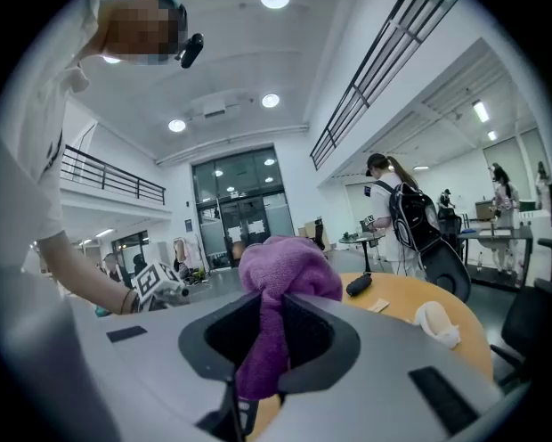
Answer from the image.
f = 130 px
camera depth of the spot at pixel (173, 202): 436.2 cm
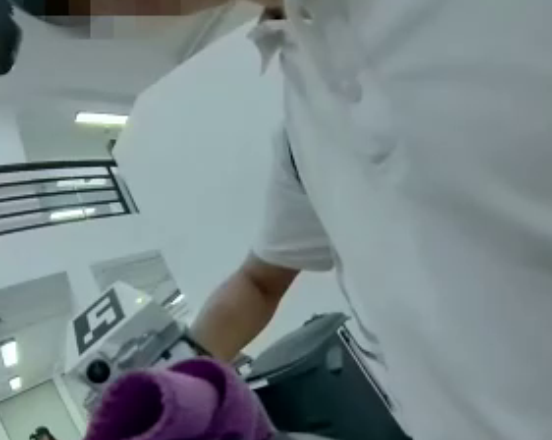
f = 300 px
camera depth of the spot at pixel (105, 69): 377.0 cm
